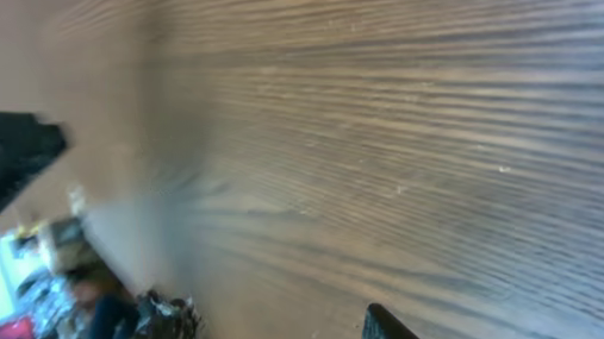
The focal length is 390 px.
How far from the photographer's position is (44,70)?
711 mm

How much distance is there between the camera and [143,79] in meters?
0.349

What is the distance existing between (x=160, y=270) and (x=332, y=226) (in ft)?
1.061

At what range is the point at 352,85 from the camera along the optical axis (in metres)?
0.172

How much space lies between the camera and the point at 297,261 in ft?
0.770

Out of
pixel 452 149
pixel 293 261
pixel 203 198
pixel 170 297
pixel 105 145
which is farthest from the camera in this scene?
pixel 105 145

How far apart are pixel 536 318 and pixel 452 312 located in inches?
1.27

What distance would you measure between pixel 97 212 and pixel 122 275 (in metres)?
0.119

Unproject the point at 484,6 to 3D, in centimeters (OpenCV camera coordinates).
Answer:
(5.7, -5.1, 12.5)

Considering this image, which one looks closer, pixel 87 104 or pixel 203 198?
pixel 203 198

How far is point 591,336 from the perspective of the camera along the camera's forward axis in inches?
4.88

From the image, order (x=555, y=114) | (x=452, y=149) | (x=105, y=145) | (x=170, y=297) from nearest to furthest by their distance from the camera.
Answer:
(x=555, y=114), (x=452, y=149), (x=170, y=297), (x=105, y=145)

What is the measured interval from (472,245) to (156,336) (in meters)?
0.119

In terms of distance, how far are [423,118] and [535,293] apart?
0.072 m

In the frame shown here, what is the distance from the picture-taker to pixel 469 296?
0.500 ft

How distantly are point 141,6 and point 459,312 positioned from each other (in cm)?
31.8

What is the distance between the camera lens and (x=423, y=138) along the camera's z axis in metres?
0.152

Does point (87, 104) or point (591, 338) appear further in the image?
point (87, 104)

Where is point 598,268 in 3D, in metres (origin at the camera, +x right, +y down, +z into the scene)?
(0.089, 0.030, 0.118)

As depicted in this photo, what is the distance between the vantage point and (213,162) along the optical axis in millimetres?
285

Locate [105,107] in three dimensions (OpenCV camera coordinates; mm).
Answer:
(-241, -76, 463)

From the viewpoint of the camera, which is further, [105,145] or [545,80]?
[105,145]

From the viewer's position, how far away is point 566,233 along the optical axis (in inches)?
4.83
